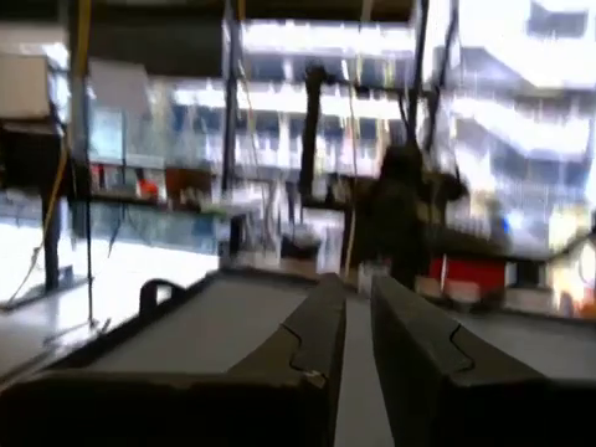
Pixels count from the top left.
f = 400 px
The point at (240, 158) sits 3.5 meters from the camera.
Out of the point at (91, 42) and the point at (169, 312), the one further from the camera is the point at (91, 42).
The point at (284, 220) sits 3.3 meters from the camera.
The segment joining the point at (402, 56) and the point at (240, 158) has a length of 1.5 meters.
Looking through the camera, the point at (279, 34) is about 3.2 meters away.
